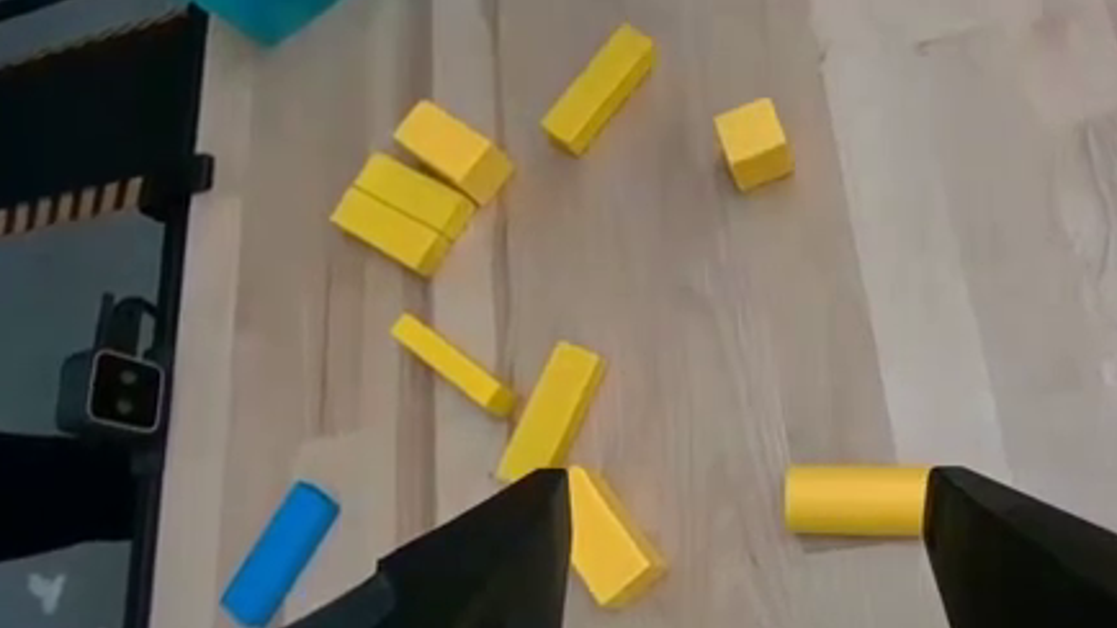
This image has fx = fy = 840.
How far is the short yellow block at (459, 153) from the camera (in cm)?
48.8
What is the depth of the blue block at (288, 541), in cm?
42.3
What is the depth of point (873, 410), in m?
0.384
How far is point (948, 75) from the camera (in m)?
0.422
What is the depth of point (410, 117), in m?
0.476
